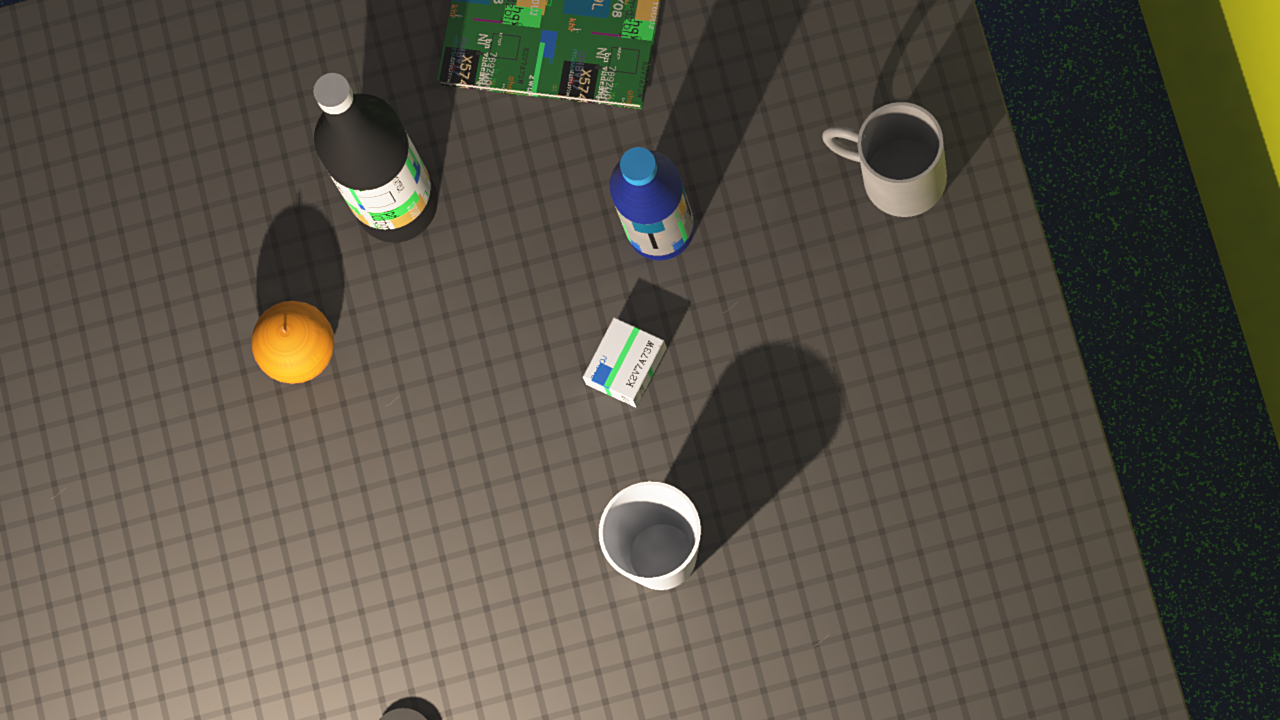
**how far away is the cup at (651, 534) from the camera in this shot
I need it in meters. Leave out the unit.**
3.20

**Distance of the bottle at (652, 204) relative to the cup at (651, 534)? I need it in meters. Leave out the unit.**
0.29

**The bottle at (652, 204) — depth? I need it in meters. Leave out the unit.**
3.14

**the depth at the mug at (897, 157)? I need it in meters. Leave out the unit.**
3.26

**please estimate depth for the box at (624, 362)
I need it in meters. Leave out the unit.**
3.22

